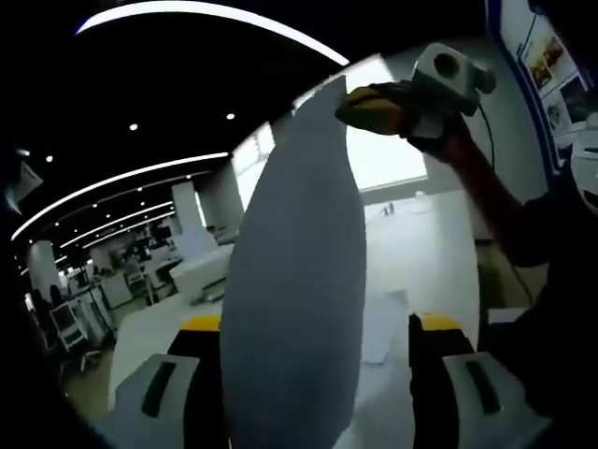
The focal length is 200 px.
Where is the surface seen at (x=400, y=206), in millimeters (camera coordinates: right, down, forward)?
(713, -159, 1551)

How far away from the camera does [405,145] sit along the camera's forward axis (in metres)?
2.161

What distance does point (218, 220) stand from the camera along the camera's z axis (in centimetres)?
571.0

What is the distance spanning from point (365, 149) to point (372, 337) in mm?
2605

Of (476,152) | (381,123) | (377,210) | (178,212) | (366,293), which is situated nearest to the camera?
(381,123)

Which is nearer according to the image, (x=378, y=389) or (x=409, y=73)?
(x=378, y=389)

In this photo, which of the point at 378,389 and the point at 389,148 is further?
the point at 389,148

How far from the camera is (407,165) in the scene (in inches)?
87.16

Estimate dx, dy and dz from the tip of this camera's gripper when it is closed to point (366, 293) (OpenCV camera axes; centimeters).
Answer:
(13.3, 12.3, 34.8)

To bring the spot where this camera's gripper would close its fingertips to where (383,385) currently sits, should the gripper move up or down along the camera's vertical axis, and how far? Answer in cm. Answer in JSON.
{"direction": "down", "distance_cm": 17.6}

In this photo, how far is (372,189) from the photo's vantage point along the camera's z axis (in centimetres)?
262.5

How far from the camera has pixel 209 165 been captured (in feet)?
15.831

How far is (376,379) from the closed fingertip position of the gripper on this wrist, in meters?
0.217

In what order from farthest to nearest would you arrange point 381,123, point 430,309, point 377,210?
1. point 377,210
2. point 430,309
3. point 381,123

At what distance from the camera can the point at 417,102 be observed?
132 millimetres

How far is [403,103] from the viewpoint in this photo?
125 millimetres

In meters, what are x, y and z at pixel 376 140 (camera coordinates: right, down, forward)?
(0.809, -1.130, 2.389)

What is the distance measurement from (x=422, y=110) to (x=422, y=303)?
0.369 meters

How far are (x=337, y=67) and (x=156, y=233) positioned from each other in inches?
240.48

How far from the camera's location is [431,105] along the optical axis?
13.3 cm

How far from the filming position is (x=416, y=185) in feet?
7.260

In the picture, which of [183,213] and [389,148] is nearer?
[389,148]

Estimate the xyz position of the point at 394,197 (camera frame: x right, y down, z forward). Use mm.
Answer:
(1044, -361, 2446)

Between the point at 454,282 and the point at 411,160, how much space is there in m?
2.216

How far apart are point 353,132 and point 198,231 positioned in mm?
2401

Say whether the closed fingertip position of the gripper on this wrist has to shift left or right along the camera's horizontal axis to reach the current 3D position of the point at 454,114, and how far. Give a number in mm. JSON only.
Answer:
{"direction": "right", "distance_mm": 141}

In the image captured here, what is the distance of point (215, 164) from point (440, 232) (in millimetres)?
5772
